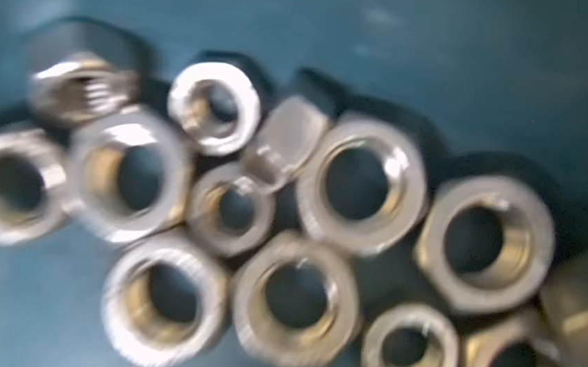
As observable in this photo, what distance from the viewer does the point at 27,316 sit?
4.12 inches

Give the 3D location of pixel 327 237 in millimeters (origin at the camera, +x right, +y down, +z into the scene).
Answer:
(6, 11, 96)

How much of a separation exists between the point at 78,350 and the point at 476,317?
3.59 inches

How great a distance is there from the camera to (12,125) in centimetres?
9.5

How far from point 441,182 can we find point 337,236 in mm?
27

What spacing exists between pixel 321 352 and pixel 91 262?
0.06 metres

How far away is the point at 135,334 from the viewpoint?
94 millimetres

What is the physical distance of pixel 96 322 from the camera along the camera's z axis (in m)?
0.10

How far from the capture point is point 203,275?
0.10 metres

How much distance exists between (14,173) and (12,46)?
0.081ft

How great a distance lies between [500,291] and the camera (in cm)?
9.6

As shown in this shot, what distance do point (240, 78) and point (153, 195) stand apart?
0.03 metres

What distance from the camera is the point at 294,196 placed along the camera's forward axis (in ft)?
0.34

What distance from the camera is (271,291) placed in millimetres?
105

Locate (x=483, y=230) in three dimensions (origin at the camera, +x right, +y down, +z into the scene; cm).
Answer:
(4.0, 1.0, 10.5)

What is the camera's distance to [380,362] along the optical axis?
0.10 meters

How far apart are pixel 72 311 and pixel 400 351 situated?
77 millimetres

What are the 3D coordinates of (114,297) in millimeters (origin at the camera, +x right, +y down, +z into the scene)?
(-38, 22, 94)
